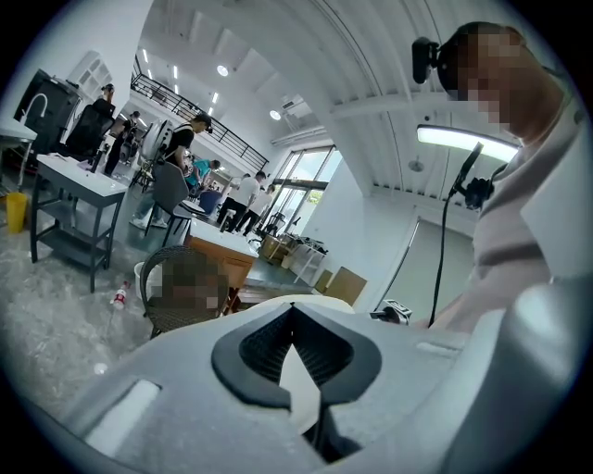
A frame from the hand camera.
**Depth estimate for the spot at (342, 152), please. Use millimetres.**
2075 millimetres.

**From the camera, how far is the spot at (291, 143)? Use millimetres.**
5883 millimetres.

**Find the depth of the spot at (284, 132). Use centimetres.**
606.8 centimetres.

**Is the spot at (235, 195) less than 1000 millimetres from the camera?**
Nope.

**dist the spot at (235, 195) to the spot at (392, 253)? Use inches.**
139.4 inches.

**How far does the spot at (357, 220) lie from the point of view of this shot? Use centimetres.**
297.1 centimetres.

